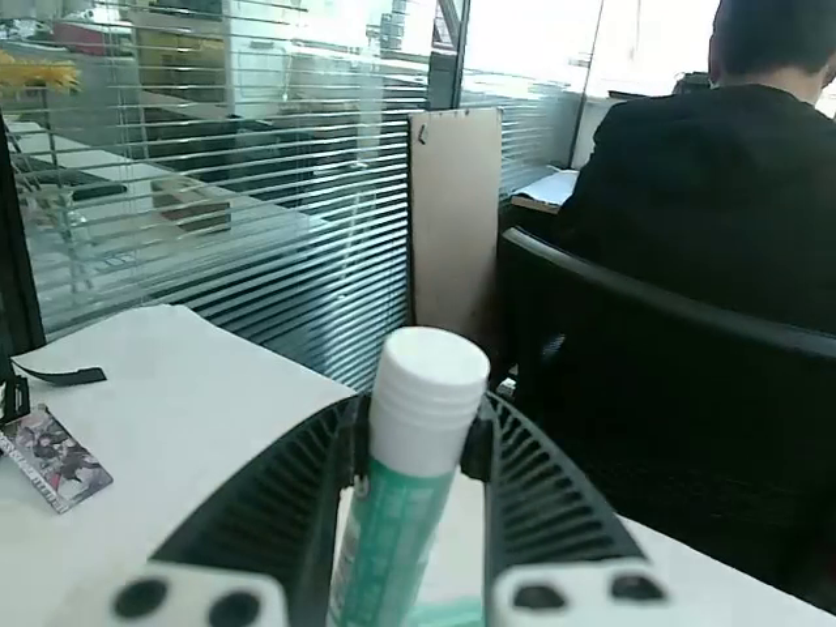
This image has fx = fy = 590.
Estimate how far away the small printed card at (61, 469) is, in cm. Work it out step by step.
True span ≈ 9.7 cm
Endpoints: (17, 419), (87, 497)
Span in pixels = sqrt((87 - 17)^2 + (497 - 419)^2) = 105 px
Distance from the camera = focal length * true span / span in pixels = 590 * 9.7 / 105 = 54.5 cm
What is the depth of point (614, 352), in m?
0.68
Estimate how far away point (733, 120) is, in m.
0.69
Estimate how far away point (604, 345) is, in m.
0.69
